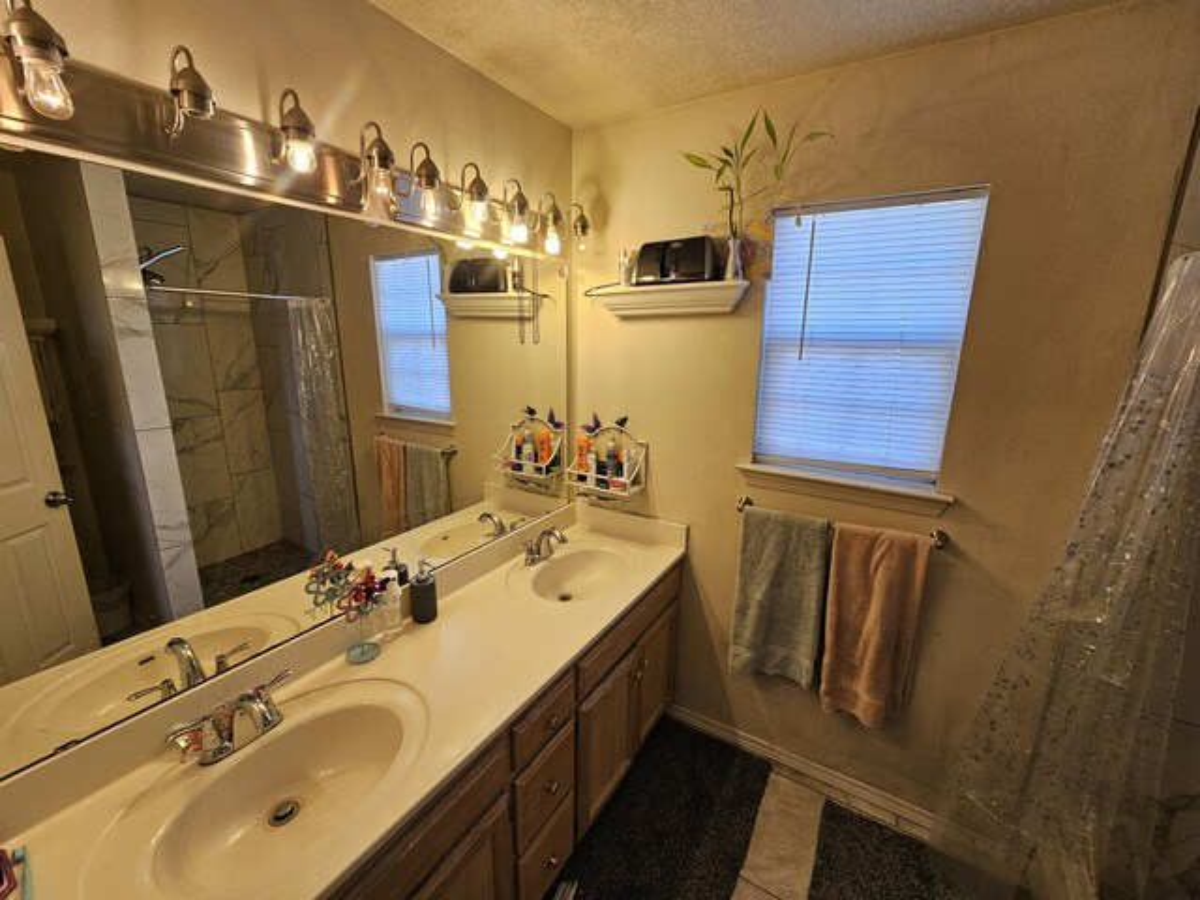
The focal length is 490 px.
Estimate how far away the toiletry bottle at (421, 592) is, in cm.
139.6
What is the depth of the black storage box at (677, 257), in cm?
166.9
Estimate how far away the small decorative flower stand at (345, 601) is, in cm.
125.3
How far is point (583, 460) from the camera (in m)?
2.055
